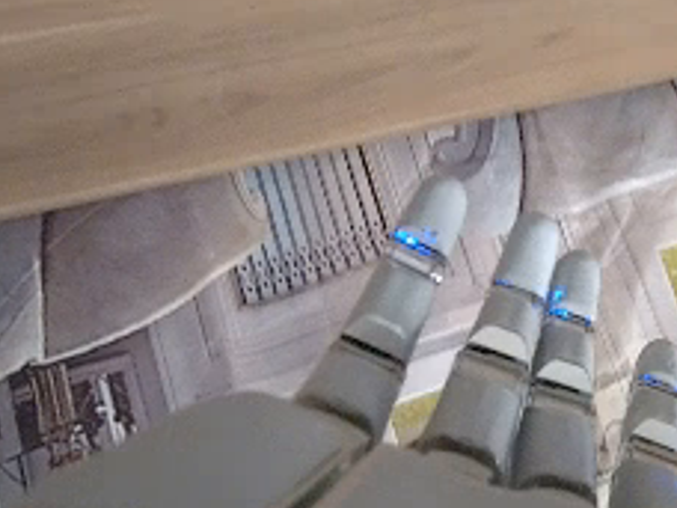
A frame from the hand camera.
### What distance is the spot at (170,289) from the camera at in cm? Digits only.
64.8

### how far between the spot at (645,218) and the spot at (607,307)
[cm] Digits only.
9.1

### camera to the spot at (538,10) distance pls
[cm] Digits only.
52.2

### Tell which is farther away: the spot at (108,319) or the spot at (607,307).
spot at (108,319)

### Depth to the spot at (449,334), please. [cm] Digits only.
59.0

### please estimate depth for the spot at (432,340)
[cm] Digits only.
59.3

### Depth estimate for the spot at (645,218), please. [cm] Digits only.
57.2

